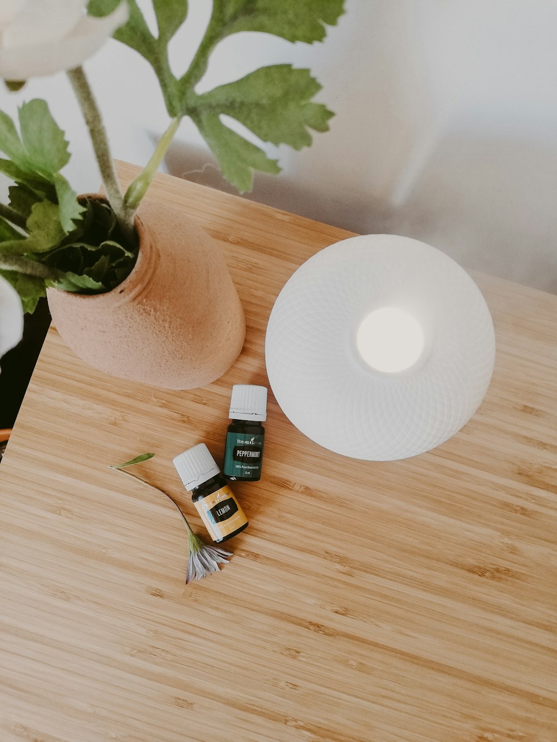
The photo places the essential oil bottle at (210, 494) at a depth of three hundred eighty-eight millimetres.
The white bottle cap at (195, 466) has a depth from the camera of three hundred eighty-seven millimetres.
Pixel (420, 119) lies at roughly three hundred forty-five millimetres from the camera.
From the viewpoint of this photo, the dark green oil bottle at (246, 433) is three hundred eighty-eight millimetres away.
Along the camera's viewing axis, pixel (389, 473) is four hundred seven millimetres out.
The photo places pixel (258, 476) at a depth of three hundred ninety-two millimetres.
